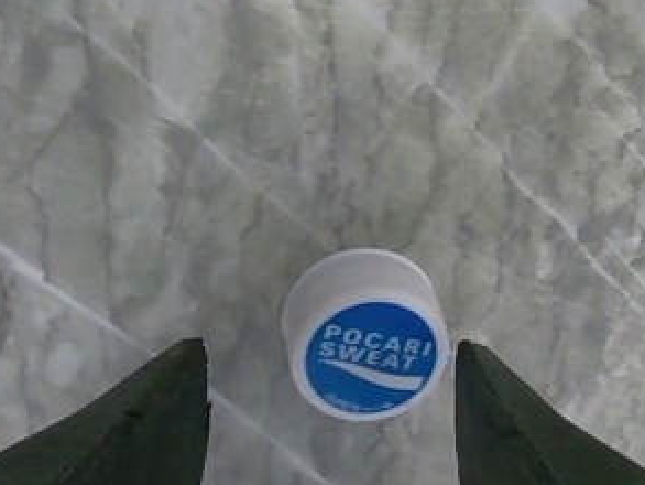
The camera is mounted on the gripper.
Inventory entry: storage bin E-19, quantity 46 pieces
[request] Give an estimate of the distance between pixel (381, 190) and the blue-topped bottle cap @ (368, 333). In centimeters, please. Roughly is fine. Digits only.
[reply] 3
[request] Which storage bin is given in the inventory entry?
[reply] Bin E-19
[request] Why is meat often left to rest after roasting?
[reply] Resting helps the meat keep more of its juices when it is cut.
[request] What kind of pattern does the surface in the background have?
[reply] It has a grey marble-like pattern with pale, streaky veins running across it.
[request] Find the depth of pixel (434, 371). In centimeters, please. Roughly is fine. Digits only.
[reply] 16
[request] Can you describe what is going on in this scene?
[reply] A round white item with a blue top printed with "POCARI SWEAT" sits on a grey, veined surface. Dark gripper fingers reach in from the lower left and lower right, on either side of it.
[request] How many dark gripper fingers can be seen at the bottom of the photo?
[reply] Two dark gripper fingers can be seen.
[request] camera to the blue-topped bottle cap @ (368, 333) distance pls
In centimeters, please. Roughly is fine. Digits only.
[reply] 15
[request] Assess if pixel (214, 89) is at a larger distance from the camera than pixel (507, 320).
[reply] Nope.
